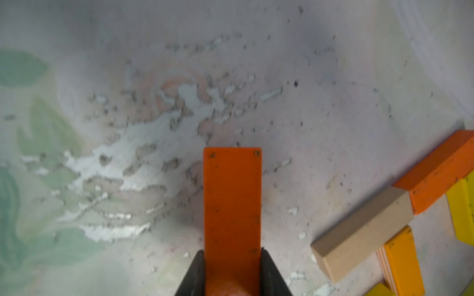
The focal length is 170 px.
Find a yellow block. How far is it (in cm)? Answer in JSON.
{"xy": [397, 253], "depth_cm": 14.2}
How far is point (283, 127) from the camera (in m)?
0.110
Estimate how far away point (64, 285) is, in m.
0.092
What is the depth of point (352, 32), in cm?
11.1
